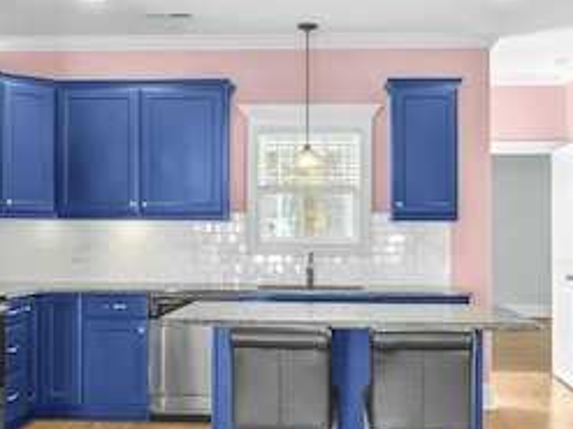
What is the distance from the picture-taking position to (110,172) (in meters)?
5.91

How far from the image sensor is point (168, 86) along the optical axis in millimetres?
5889

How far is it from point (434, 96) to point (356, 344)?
287cm

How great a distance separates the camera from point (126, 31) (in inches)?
236

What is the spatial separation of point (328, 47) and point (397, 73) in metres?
0.58

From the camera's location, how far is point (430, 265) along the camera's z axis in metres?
5.96

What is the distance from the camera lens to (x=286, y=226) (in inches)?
236

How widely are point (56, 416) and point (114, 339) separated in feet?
2.37

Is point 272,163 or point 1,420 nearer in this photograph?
point 1,420

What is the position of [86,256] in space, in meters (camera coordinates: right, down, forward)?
(-1.58, 0.34, 6.11)

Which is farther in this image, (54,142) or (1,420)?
(54,142)

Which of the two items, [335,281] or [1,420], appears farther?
[335,281]

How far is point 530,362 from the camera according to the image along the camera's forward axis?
26.4 ft

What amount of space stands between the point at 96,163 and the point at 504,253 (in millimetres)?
7776

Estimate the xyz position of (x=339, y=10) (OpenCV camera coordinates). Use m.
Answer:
(0.37, -1.40, 5.36)

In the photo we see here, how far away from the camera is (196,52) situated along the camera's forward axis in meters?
6.15

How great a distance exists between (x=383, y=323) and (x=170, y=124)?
328 cm

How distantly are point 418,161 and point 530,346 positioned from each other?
4.39 m

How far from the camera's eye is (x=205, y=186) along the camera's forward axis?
587 cm

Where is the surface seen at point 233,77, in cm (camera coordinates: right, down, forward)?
(-42, -107, 612)

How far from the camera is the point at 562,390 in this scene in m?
6.51
